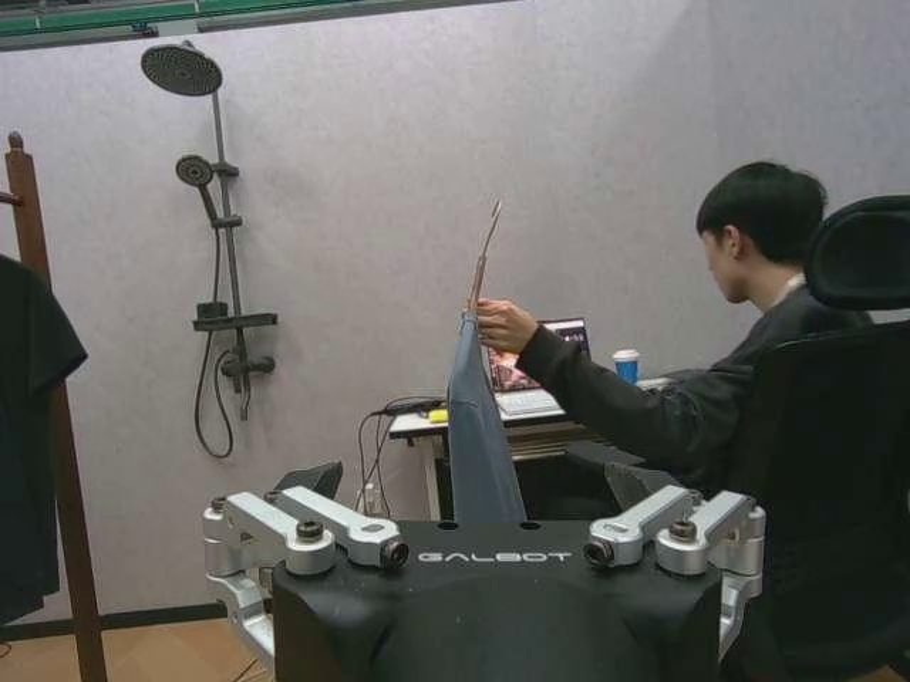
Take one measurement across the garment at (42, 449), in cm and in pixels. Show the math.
Physical span ≈ 59.8 cm
Edges: (42, 283), (42, 604)
Span in pixels = 604 − 283 = 321 px
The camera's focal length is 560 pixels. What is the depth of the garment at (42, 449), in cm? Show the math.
Depth = focal length × physical span / span in pixels = 560 × 59.8 / 321 = 104.3 cm
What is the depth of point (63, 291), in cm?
204.3
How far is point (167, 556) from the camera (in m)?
2.091
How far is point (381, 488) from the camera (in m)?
2.066
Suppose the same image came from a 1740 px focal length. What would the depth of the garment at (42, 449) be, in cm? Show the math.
Depth = focal length × physical span / span in pixels = 1740 × 59.8 / 321 = 324.1 cm
